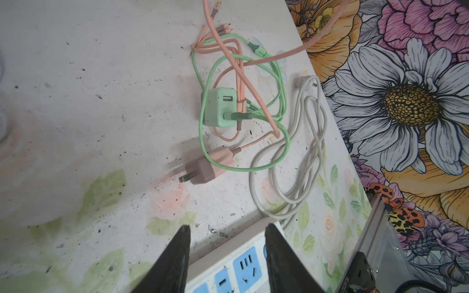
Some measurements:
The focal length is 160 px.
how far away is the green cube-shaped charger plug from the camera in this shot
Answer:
The camera is 19.6 cm from the green cube-shaped charger plug.
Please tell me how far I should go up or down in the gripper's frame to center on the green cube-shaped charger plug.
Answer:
Looks like 4.3 cm up.
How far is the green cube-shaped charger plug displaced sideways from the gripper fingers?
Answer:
Best guess: 0.8 cm to the left.
